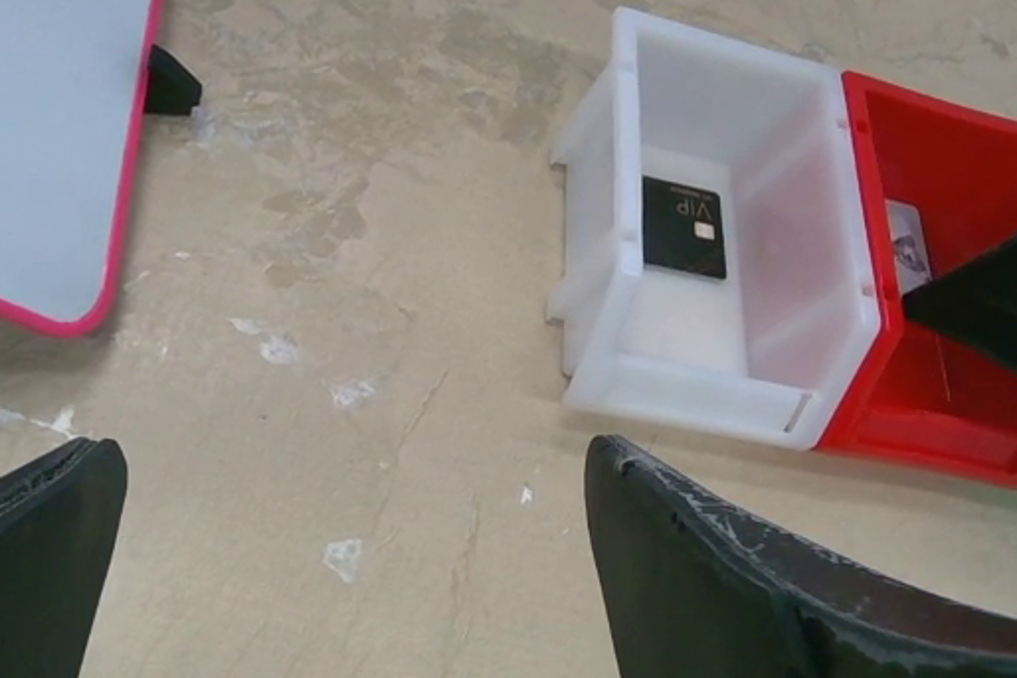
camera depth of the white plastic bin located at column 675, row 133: 45.3 cm
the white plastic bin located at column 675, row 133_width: 13.3 cm
